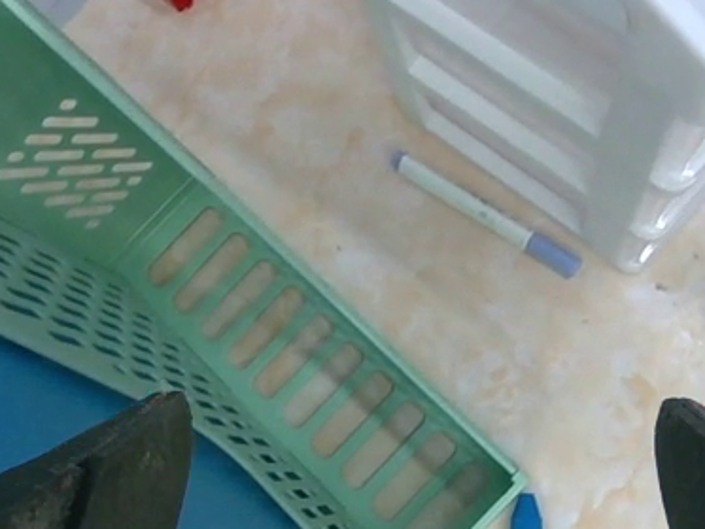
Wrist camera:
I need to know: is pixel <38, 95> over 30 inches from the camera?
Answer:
no
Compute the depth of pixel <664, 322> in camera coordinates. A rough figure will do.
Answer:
approx. 43 centimetres
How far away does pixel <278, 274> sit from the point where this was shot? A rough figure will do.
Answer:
approx. 48 centimetres
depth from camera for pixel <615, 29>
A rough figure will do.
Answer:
approx. 24 centimetres
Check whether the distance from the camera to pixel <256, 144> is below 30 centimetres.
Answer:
no
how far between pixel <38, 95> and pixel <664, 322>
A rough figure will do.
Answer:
approx. 32 centimetres
